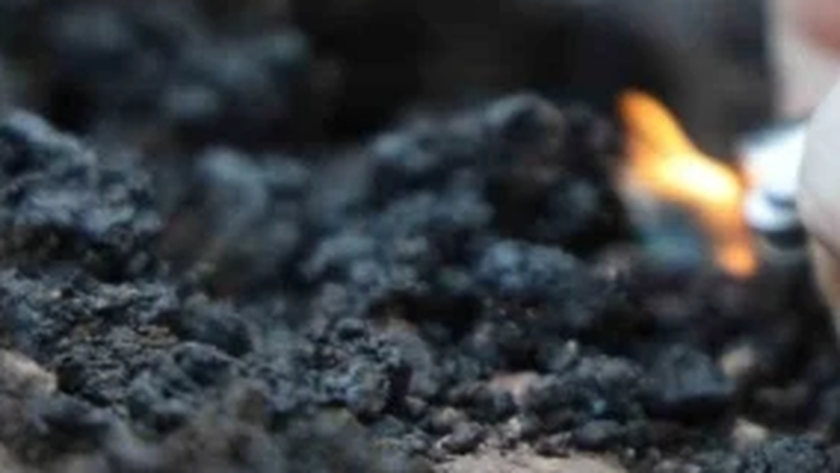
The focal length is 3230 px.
Input: I need the length of the orange flame at pixel x=687, y=178.
Output: roughly 2.3 centimetres
Input: Estimate the distance that separates the metal lighter at pixel x=776, y=193 and the orange flame at pixel x=687, y=178.
Output: roughly 2.5 centimetres
